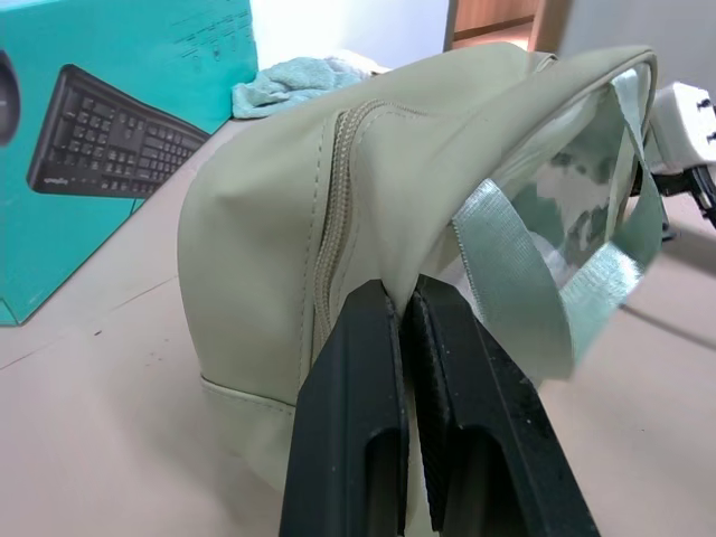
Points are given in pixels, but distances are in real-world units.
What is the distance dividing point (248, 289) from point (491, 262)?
7.0 centimetres

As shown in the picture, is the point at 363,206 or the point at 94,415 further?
the point at 94,415

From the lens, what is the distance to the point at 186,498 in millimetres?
190

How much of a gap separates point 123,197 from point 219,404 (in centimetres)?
26.2

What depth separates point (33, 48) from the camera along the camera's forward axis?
0.267 metres

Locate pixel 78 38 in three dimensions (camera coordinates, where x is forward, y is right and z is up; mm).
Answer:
(302, -195, 157)

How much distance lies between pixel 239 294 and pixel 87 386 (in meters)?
0.163

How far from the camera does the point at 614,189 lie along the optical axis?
196 millimetres

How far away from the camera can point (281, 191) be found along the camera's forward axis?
11.8 cm

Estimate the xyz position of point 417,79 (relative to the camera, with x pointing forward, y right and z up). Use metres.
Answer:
(0.156, 0.020, 0.066)

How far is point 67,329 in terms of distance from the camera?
0.887ft

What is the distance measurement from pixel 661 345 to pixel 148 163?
0.418 m

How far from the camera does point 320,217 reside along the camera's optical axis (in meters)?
0.115

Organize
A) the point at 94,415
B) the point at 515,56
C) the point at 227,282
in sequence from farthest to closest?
1. the point at 94,415
2. the point at 515,56
3. the point at 227,282

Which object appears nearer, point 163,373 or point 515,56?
point 515,56

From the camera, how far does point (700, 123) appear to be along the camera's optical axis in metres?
0.281

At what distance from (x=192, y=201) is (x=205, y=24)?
17.51 inches

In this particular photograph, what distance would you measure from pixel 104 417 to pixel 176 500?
6.4 centimetres

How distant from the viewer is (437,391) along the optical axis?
0.209ft

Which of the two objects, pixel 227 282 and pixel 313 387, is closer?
pixel 313 387

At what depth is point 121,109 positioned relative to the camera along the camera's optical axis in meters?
0.348

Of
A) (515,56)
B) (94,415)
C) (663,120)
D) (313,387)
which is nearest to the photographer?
(313,387)

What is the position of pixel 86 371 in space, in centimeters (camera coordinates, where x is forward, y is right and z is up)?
(24.5, -15.4, -6.0)
